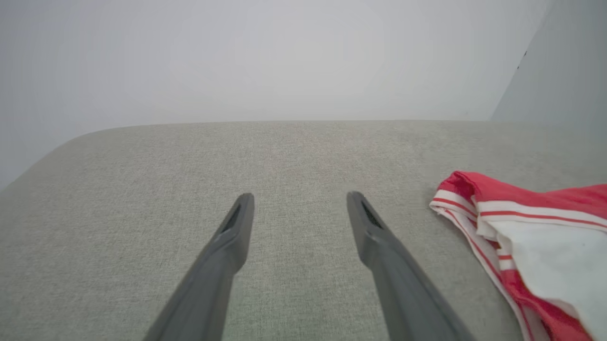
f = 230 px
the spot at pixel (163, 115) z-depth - 20.9 inches
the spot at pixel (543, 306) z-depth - 6.1 inches
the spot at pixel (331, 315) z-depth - 6.3 inches
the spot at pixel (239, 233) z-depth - 3.2 inches
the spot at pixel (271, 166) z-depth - 11.5 inches
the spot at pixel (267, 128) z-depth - 15.5 inches
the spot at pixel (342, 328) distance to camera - 6.0 inches
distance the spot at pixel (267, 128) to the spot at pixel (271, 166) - 4.8 inches
